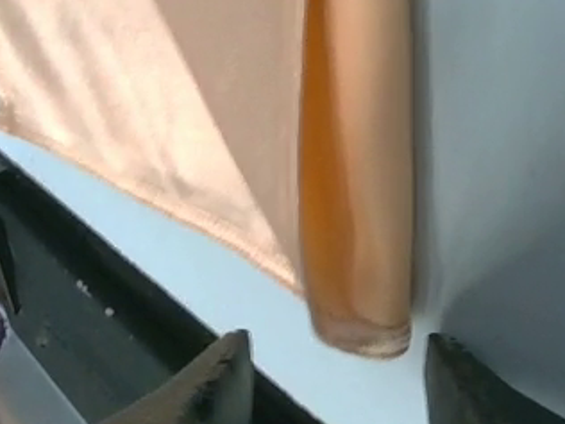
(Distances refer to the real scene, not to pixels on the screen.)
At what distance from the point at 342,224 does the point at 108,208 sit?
15.7cm

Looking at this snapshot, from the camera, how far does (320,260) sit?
0.155 m

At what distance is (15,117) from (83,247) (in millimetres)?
68

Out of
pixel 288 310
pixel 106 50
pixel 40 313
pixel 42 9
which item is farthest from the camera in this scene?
pixel 40 313

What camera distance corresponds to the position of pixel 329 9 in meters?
0.129

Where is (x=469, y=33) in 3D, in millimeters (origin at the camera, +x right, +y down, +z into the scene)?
(31, -29, 115)

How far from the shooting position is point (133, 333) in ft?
0.999

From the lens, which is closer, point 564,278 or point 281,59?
point 564,278

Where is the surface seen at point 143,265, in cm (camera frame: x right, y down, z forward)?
(-5.2, 2.1, 27.1)

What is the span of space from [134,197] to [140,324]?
0.079 metres

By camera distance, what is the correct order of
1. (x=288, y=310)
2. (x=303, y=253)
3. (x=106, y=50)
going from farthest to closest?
(x=106, y=50) → (x=288, y=310) → (x=303, y=253)

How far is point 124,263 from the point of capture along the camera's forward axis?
1.005ft

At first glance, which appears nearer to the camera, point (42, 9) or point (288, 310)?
point (288, 310)

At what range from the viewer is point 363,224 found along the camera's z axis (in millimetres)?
142

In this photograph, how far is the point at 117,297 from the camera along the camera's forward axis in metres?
0.320

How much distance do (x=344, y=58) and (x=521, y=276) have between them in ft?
0.169

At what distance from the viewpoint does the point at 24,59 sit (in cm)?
28.9

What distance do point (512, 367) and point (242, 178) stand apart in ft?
0.285

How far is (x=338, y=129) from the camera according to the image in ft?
0.455

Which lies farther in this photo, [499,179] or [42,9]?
[42,9]

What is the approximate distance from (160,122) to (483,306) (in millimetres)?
120

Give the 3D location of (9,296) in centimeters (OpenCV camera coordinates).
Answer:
(-16.9, 5.3, 44.8)

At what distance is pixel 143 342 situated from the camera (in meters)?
0.298
